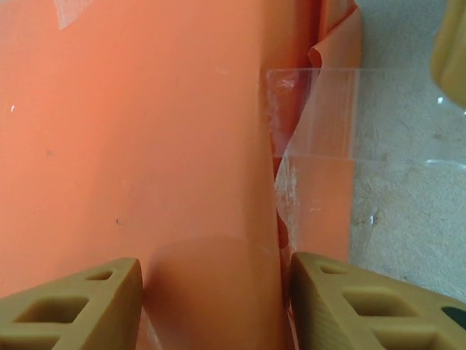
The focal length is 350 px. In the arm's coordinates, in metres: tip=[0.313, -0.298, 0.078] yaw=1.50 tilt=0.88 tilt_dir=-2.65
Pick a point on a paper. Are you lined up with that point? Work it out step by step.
Paper: at (107, 128)
Going straight down, the gripper lands at: (213, 269)
Error right in the picture ~ -0.032 m
Error up in the picture ~ 0.042 m
Picture right, in the arm's axes = (cos(yaw), sin(yaw)) = (cos(1.50), sin(1.50)) = (0.071, 0.997)
Picture up, in the arm's axes = (-sin(yaw), cos(yaw)) = (-0.997, 0.071)
Move = error right * picture right + error up * picture up = -0.032 * (0.071, 0.997) + 0.042 * (-0.997, 0.071) = (-0.044, -0.029) m
Goal = tip + move = (0.313, -0.298) + (-0.044, -0.029) = (0.269, -0.327) m
Length of the move = sqrt((-0.044)**2 + (-0.029)**2) = 0.053 m
Lined up (within 0.02 m)? 0.053 >= 0.02, so no
